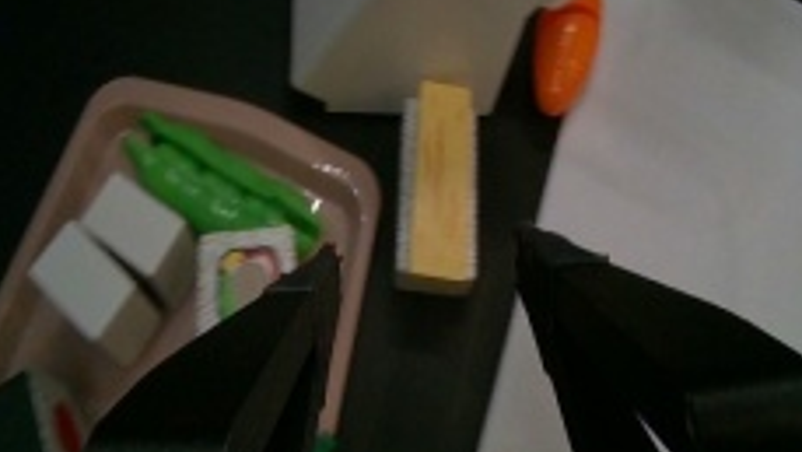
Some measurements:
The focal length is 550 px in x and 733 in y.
In camera coordinates, the pink oval tray has a depth of 254 mm.
In camera coordinates, the yellow wooden block has a depth of 264 mm.
The true width of the yellow wooden block is 35 mm.
